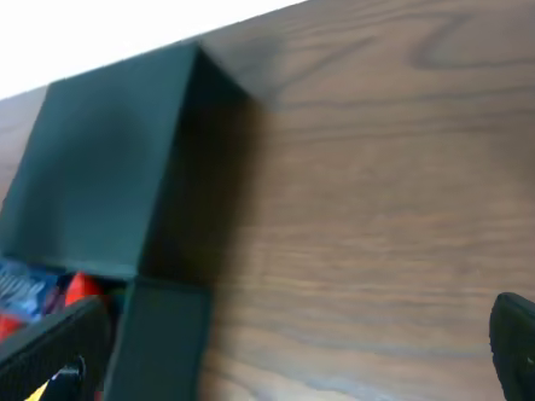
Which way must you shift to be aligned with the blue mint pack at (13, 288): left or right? Left.
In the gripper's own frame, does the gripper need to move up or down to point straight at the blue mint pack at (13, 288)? Down.
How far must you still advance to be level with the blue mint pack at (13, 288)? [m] 0.167 m.
